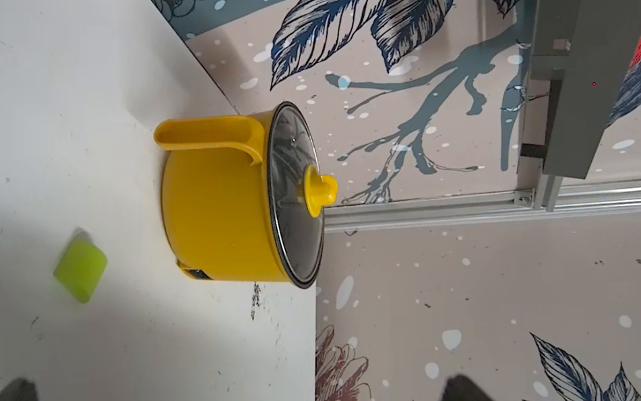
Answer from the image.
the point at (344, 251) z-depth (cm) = 101.7
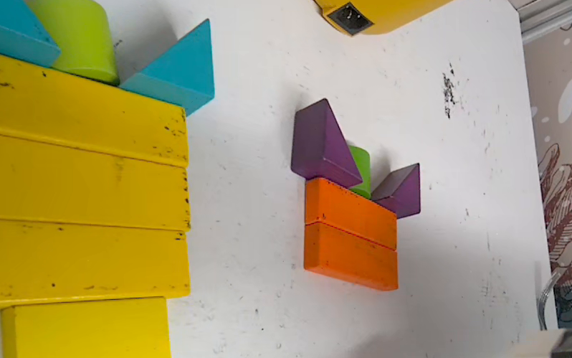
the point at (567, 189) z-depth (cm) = 73.1
